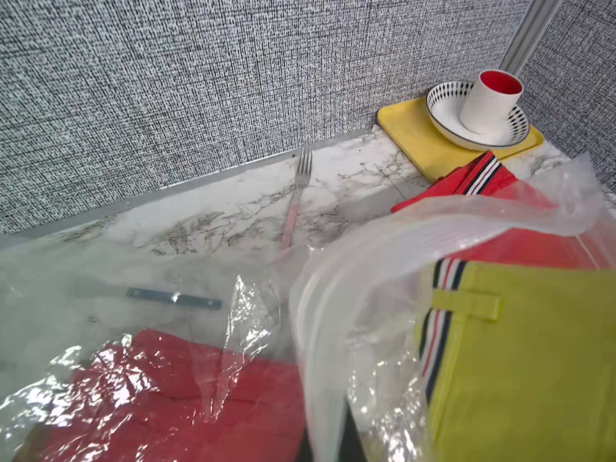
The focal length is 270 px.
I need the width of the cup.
0.079 m.

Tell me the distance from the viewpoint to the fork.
0.481 m.

